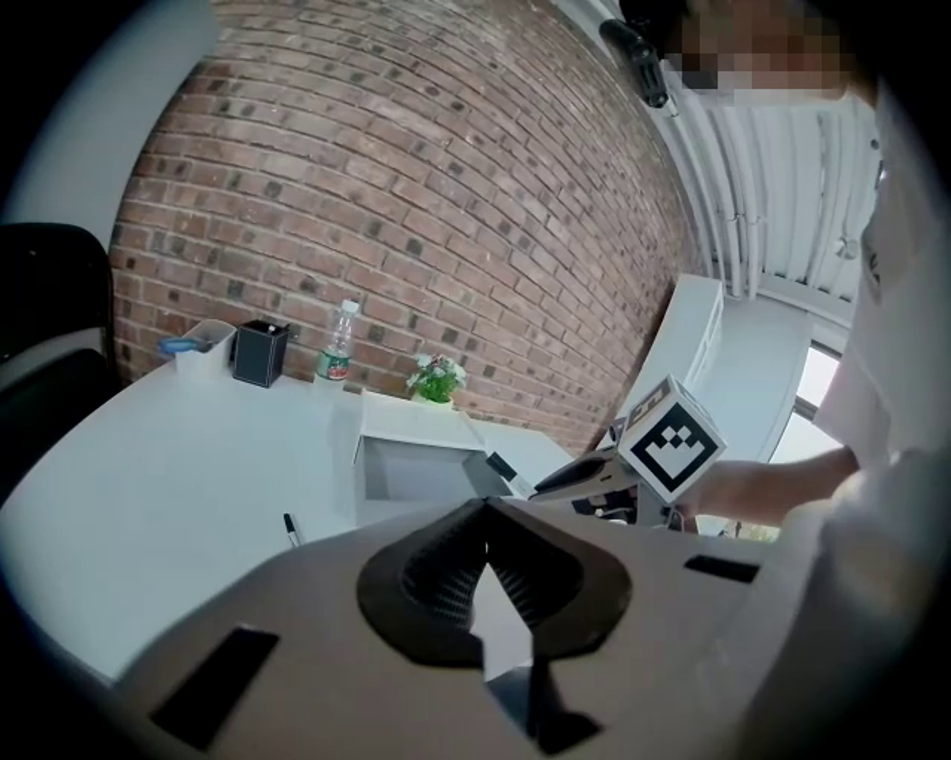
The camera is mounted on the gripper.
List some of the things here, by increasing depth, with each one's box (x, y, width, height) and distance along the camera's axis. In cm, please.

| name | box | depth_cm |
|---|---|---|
| white open box | [352, 390, 181, 137] | 38.9 |
| clear plastic bottle | [314, 300, 46, 90] | 41.7 |
| potted plant | [407, 353, 60, 57] | 53.6 |

